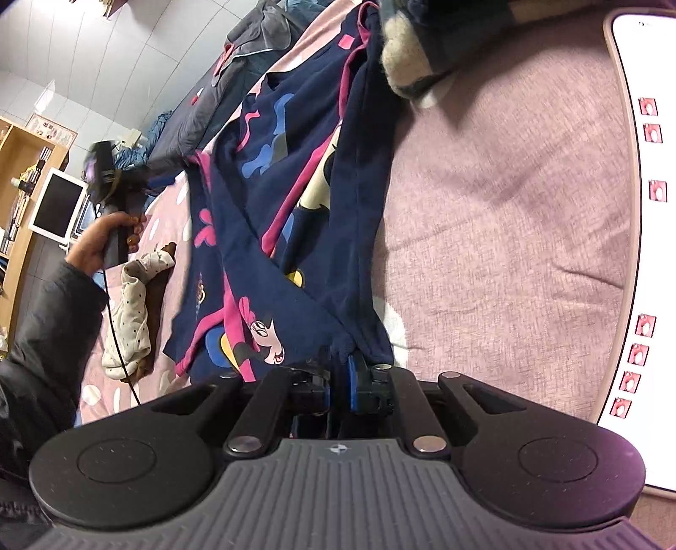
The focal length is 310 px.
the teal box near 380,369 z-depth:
Not in frame.
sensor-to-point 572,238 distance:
107 mm.
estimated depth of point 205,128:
1128 mm.
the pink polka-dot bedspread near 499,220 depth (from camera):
136 mm.
